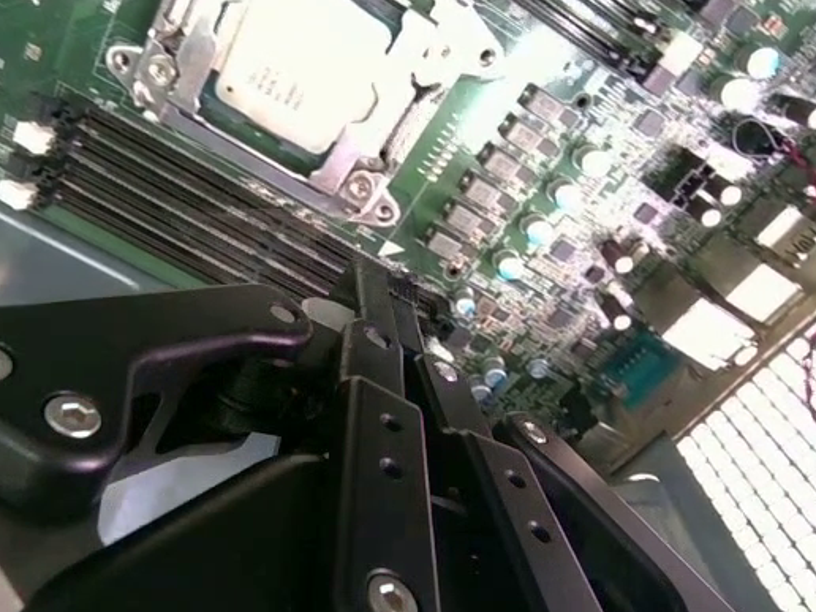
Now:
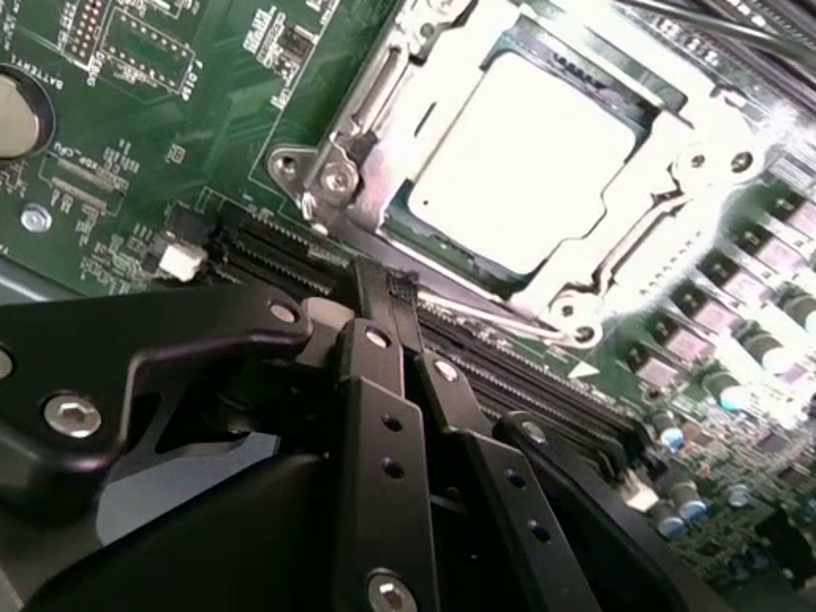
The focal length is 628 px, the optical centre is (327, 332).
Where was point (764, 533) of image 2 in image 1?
[564, 404]
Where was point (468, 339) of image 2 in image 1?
[288, 218]
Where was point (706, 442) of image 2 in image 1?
[504, 317]
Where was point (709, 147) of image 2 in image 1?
[452, 42]
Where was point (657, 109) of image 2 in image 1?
[404, 8]
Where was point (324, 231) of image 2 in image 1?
[156, 119]
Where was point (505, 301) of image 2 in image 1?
[308, 179]
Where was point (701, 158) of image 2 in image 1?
[447, 51]
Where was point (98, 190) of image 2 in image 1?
out of view
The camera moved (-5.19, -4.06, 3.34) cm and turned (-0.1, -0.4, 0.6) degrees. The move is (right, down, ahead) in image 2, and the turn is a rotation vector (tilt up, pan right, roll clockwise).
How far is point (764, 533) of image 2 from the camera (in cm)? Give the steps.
Same point in image 1: (564, 404)
Lens distortion: small
Corrected for the turn = (564, 404) rotated by (0.1, 0.4, -0.6) degrees = (570, 401)
Disparity in x = 570 − 764 = -194 px
Pixels from centre = 570 − 327 = 243 px
Depth = (focal length × move right − pixels from centre × move ahead) ÷ disparity = (628 × (-5.19) − 243 × 3.34) ÷ (-194) = (-3259.32 − 811.62) ÷ (-194) = -4070.94 ÷ (-194) = 21.0 cm
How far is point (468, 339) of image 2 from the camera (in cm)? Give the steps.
Same point in image 1: (288, 218)
Lens distortion: small
Corrected for the turn = (288, 218) rotated by (0.1, 0.4, -0.6) degrees = (291, 217)
Disparity in x = 291 − 468 = -177 px
Pixels from centre = 291 − 327 = -36 px
Depth = (focal length × move right − pixels from centre × move ahead) ÷ disparity = (628 × (-5.19) − (-36) × 3.34) ÷ (-177) = (-3259.32 − (-120.24)) ÷ (-177) = -3139.08 ÷ (-177) = 17.7 cm
